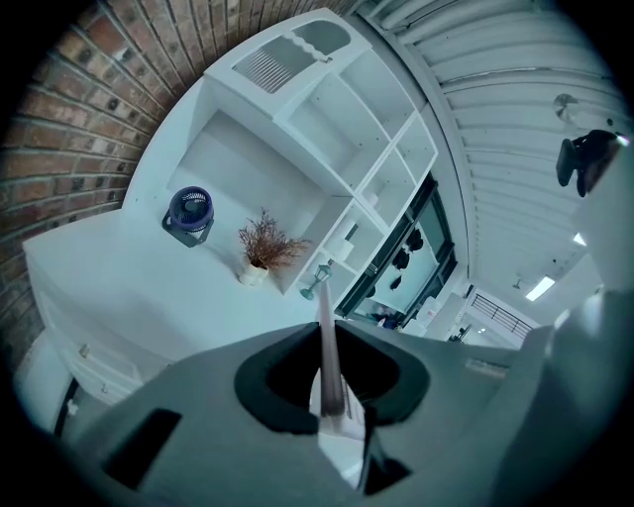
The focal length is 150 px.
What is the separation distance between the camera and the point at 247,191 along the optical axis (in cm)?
64.0

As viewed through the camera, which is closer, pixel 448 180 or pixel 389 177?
pixel 389 177

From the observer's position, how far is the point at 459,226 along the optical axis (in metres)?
2.064

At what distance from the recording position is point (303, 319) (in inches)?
21.13

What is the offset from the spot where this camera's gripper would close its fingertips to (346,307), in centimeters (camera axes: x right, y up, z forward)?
(32.0, -66.9, 169.9)

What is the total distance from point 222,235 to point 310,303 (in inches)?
21.13

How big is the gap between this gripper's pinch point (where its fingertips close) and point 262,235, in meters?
0.436

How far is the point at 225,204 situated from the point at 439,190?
8.250 feet

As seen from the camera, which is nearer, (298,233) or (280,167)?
(280,167)

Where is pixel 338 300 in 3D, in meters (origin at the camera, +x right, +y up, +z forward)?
(0.093, -0.260, 0.749)

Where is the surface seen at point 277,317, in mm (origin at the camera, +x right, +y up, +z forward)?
(-138, -218, 452)

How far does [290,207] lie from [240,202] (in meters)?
0.252

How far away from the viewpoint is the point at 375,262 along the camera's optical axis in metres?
1.736

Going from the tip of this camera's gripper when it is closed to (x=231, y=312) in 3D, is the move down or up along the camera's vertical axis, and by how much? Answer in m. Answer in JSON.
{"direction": "down", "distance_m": 0.109}

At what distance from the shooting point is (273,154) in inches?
24.59

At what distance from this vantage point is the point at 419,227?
74.84 inches

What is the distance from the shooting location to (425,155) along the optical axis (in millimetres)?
716

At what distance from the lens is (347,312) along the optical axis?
1766 millimetres

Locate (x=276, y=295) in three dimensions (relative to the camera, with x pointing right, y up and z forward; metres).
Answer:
(-0.174, -0.180, 0.570)

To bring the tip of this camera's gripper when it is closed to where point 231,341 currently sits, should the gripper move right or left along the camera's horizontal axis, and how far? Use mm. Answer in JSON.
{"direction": "left", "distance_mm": 201}

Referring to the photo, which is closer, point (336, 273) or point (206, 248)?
point (206, 248)

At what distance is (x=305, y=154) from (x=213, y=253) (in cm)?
51.1

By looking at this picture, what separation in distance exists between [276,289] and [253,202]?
42.9 centimetres

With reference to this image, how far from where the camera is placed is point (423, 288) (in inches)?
106.49

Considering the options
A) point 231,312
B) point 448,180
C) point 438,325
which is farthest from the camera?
point 438,325

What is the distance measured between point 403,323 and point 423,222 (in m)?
2.068

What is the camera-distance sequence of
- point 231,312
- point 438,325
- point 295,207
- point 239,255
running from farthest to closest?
point 438,325 > point 295,207 > point 239,255 > point 231,312
